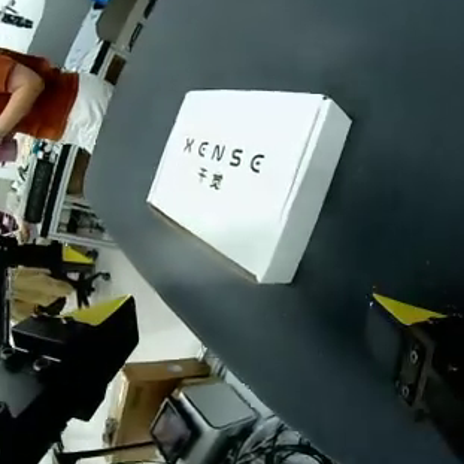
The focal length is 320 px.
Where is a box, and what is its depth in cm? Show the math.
Location: (251, 178)
Edges: (216, 249), (274, 91)
Span in the image = √((274 - 216)² + (249 - 91)²) = 168 px
True span ≈ 13.5 cm
Depth = focal length × true span / span in the image = 320 × 13.5 / 168 = 25.7 cm
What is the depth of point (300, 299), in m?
0.23
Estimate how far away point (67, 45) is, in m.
2.31
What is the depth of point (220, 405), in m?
0.93
